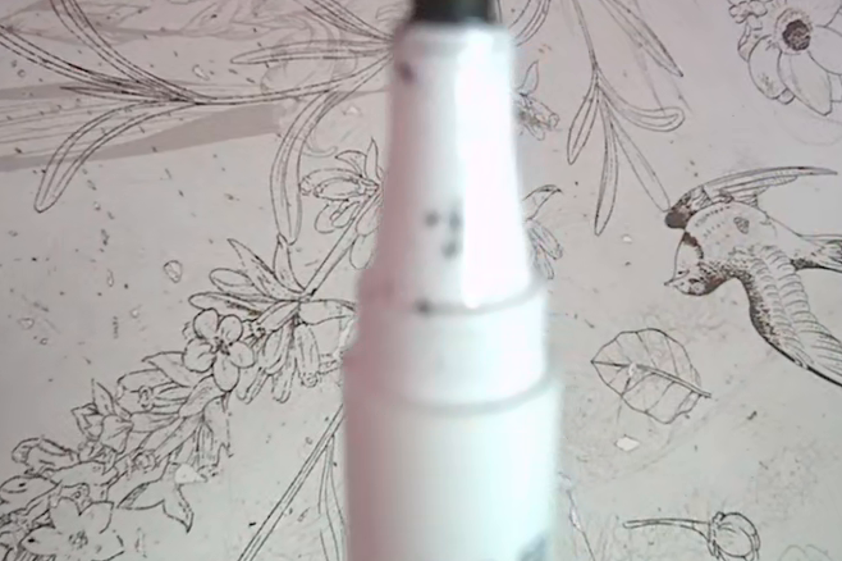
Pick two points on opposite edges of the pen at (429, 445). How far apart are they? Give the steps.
Real span: about 1.5 cm
Edges: (343, 445), (558, 445)
Apparent span = 558 - 343 = 215 px
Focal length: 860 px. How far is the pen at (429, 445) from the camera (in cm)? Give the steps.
Distance from the camera = focal length * real span / apparent span = 860 * 1.5 / 215 = 6.0 cm
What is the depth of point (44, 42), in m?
0.282
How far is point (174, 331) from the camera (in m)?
0.260
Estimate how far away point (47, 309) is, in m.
0.249
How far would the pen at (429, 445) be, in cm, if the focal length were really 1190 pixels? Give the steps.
Distance from the camera = focal length * real span / apparent span = 1190 * 1.5 / 215 = 8.3 cm
